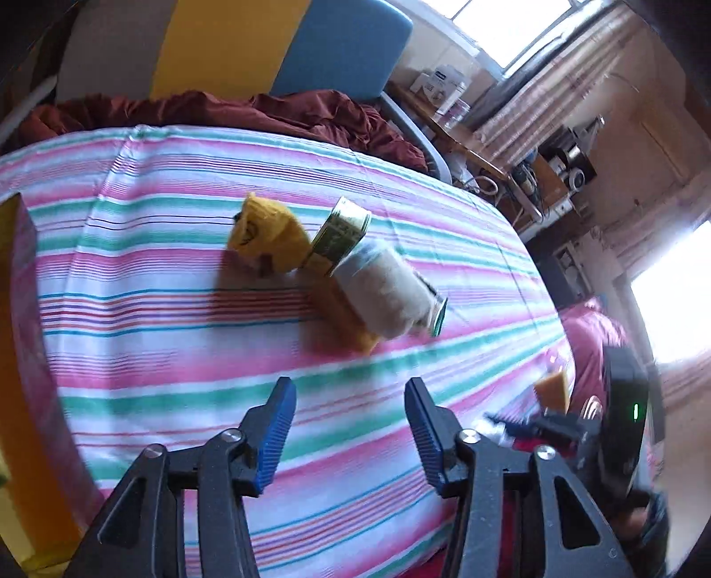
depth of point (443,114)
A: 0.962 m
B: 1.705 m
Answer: A
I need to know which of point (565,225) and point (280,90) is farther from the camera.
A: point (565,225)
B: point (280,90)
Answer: A
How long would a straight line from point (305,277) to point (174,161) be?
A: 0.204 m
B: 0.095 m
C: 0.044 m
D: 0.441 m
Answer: A
